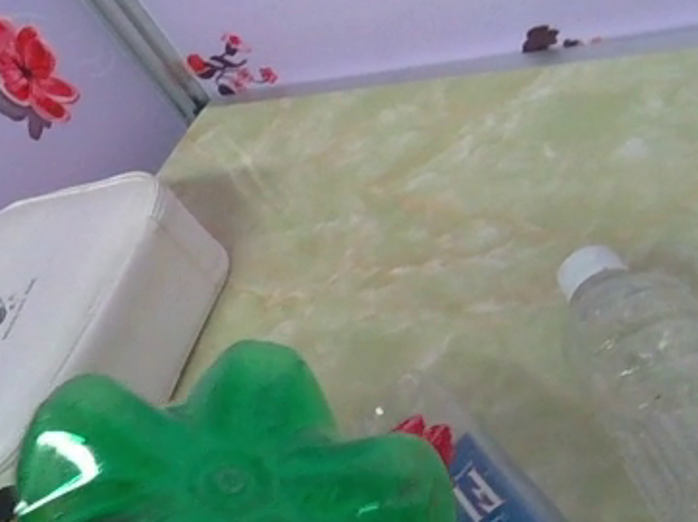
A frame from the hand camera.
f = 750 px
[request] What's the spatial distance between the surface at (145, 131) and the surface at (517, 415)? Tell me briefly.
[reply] 572 mm or so.
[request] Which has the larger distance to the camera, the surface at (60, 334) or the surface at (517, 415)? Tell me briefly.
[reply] The surface at (60, 334) is the farther one.
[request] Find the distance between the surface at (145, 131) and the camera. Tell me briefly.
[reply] Around 816 mm.
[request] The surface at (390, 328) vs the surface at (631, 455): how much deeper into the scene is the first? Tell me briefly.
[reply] Looks like 164 mm.
